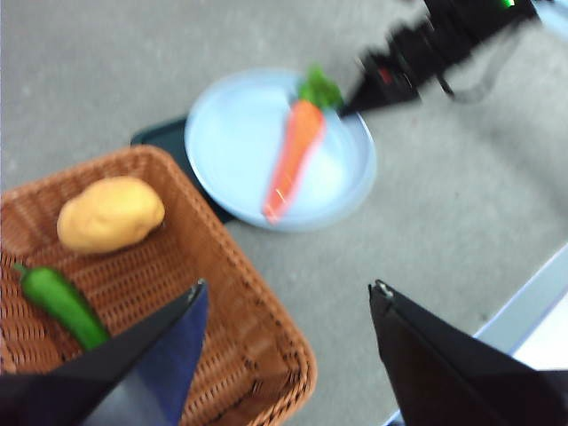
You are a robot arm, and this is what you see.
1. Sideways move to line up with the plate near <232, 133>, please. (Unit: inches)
3 inches to the left.
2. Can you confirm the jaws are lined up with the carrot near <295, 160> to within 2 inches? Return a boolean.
True
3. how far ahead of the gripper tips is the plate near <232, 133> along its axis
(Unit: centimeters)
Roughly 41 centimeters.
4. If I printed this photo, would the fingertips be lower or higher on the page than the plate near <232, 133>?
Lower.
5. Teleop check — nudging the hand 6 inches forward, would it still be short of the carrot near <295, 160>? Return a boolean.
True
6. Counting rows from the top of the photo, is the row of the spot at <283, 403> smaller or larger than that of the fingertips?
Larger.
